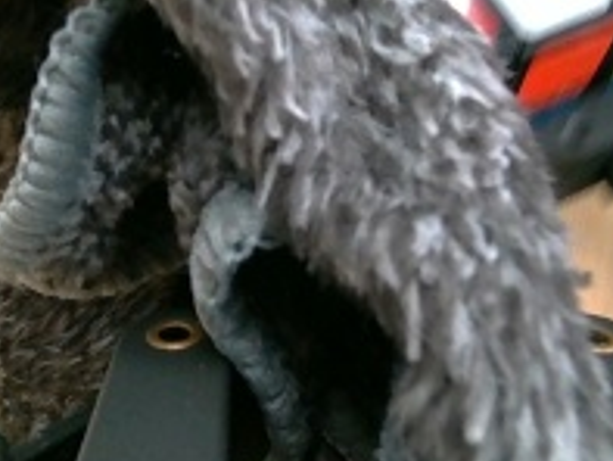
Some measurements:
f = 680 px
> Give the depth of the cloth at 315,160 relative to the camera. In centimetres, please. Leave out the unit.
5.8
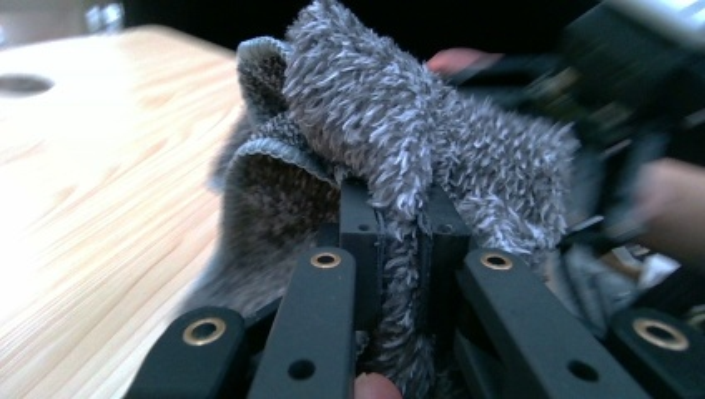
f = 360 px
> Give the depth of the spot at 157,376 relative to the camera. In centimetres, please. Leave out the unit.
5.0
